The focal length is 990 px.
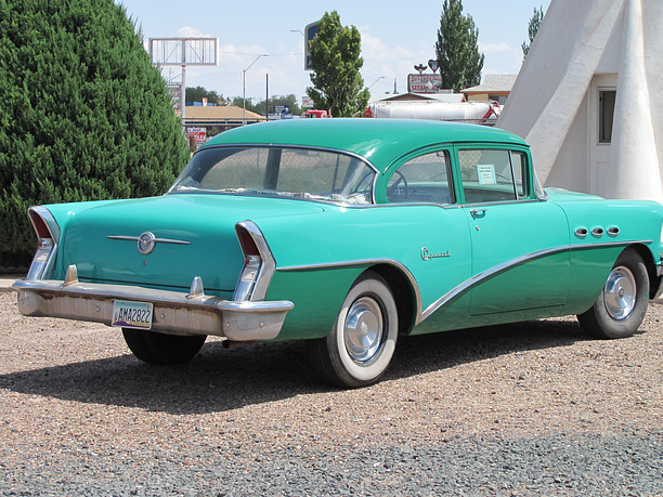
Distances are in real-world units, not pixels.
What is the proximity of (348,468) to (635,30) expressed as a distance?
31.9ft

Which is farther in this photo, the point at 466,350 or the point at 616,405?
the point at 466,350

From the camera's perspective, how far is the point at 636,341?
7233mm

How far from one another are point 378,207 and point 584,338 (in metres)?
2.56

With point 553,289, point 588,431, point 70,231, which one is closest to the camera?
point 588,431

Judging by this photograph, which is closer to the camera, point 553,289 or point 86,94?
point 553,289

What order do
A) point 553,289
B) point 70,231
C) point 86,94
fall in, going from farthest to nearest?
point 86,94 → point 553,289 → point 70,231

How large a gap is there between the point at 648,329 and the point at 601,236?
135 cm

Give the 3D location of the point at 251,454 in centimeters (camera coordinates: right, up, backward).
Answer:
(-34, -89, -428)

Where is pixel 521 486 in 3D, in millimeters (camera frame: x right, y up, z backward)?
(748, -937, -3895)

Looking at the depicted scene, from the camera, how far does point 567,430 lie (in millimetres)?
4704

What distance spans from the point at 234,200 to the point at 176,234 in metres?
0.61

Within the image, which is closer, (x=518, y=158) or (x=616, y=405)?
(x=616, y=405)

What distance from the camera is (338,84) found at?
35453 millimetres

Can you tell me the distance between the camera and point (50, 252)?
5575 mm

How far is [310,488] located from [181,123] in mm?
8468

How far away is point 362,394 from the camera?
5428 mm

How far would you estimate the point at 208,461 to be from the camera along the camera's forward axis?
4.17m

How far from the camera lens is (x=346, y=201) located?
18.2 feet

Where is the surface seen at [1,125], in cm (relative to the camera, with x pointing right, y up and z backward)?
(-351, 132, -1053)

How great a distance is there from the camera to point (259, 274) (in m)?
4.83

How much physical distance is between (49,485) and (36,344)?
3351 millimetres

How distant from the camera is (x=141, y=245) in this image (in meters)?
5.24
